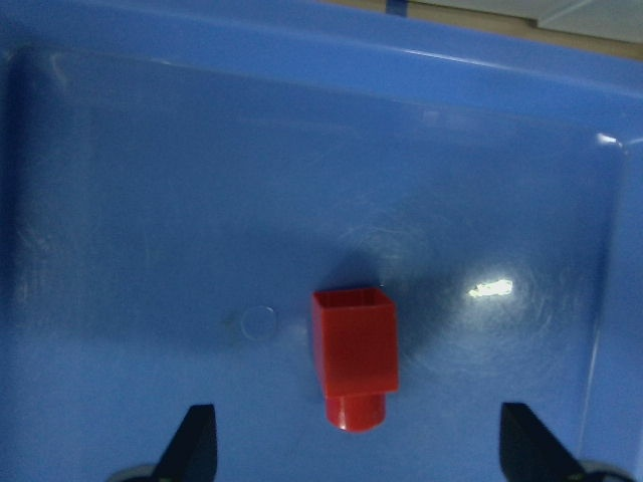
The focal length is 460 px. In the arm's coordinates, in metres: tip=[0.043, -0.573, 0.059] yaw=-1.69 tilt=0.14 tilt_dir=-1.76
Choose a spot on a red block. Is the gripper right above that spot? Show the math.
Red block: pixel (354, 320)
Spot straight below the gripper: (344, 376)
Gap right in the image ≈ 0.004 m
Gap up in the image ≈ 0.023 m
Image right, in the arm's axes = (cos(yaw), sin(yaw)) = (cos(-1.69), sin(-1.69)) = (-0.119, -0.993)
Image up, in the arm's axes = (-sin(yaw), cos(yaw)) = (0.993, -0.119)
Move = gap right × image right + gap up × image up = 0.004 × (-0.119, -0.993) + 0.023 × (0.993, -0.119) = (0.022, -0.007) m
Target = tip + move = (0.043, -0.573) + (0.022, -0.007) = (0.065, -0.580) m
Distance to move = √(0.022² + (-0.007)²) = 0.023 m
Lined up (within 0.02 m)? 0.023 ≥ 0.02, so no
